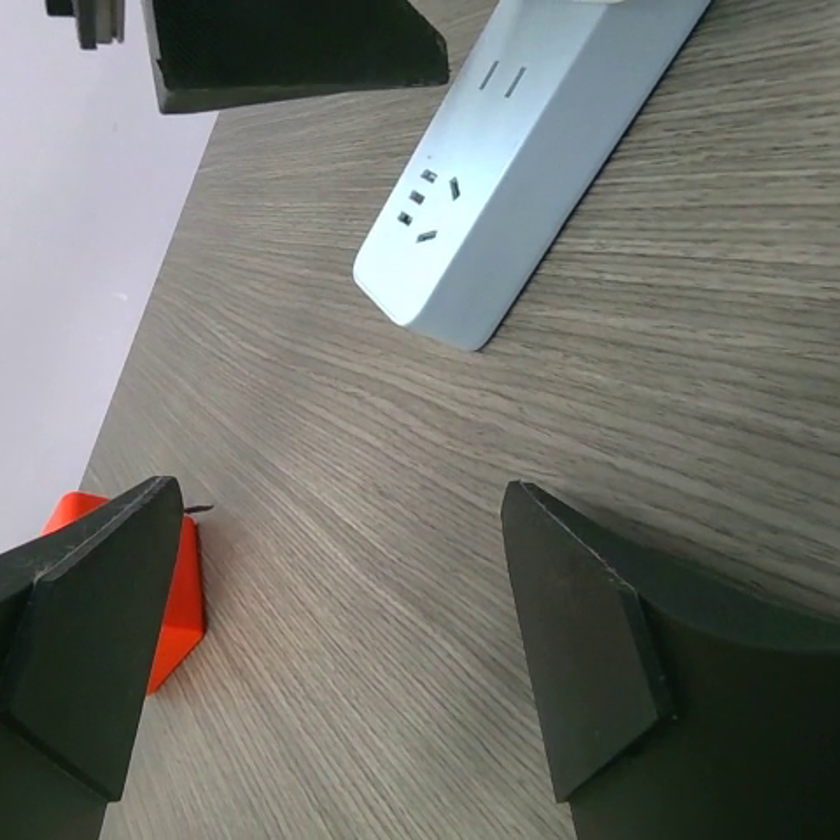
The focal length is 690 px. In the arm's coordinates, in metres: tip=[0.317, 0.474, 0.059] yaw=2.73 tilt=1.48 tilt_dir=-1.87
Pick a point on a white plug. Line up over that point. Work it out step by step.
White plug: at (555, 79)
Where the gripper would land: (473, 544)
Error right in the image ≈ 0.065 m
Error up in the image ≈ 0.083 m
Image right, in the arm's axes = (cos(yaw), sin(yaw)) = (cos(2.73), sin(2.73)) = (-0.916, 0.400)
Image up, in the arm's axes = (-sin(yaw), cos(yaw)) = (-0.400, -0.916)
Move = error right × image right + error up × image up = 0.065 × (-0.916, 0.400) + 0.083 × (-0.400, -0.916) = (-0.093, -0.050) m
Target = tip + move = (0.317, 0.474) + (-0.093, -0.050) = (0.224, 0.424) m
Distance to move = √((-0.093)² + (-0.050)²) = 0.106 m
Already lined up (within 0.02 m)? 0.106 ≥ 0.02, so no
